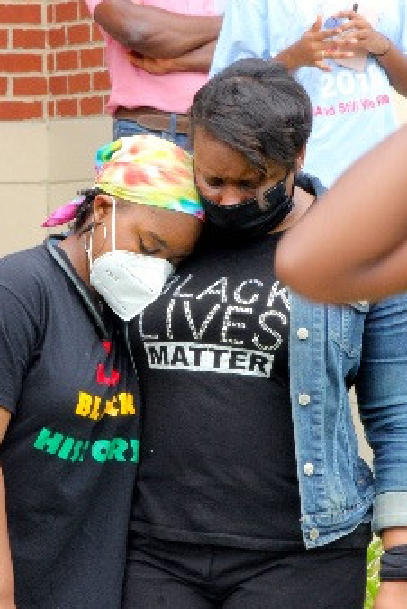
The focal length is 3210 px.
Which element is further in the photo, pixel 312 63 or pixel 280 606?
pixel 312 63

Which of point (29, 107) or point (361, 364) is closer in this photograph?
point (361, 364)

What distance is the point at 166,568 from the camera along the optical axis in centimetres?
614

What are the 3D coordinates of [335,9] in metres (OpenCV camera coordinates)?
(0.39, -0.87, 9.47)

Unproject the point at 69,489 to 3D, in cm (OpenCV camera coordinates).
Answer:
(-25, 35, 608)

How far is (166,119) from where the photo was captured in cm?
1067

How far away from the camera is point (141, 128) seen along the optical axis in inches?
423

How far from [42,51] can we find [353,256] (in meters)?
11.6

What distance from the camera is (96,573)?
6.13 metres

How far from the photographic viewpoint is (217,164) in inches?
237

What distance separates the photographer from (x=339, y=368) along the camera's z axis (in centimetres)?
603

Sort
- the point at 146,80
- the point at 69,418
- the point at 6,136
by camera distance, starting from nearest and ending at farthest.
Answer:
1. the point at 69,418
2. the point at 146,80
3. the point at 6,136

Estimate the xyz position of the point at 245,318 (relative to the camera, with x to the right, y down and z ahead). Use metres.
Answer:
(0.08, 0.03, 5.95)

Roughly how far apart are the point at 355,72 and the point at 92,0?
1.78 m

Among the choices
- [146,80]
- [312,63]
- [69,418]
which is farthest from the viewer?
[146,80]

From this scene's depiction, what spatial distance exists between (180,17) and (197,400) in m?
4.69

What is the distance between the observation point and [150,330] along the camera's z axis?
238 inches

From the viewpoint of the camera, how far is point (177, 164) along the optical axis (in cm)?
618

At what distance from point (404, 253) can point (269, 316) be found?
283 cm

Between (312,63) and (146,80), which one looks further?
(146,80)

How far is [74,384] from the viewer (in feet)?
19.7

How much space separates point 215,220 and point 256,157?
158 mm

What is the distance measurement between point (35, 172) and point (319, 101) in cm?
528
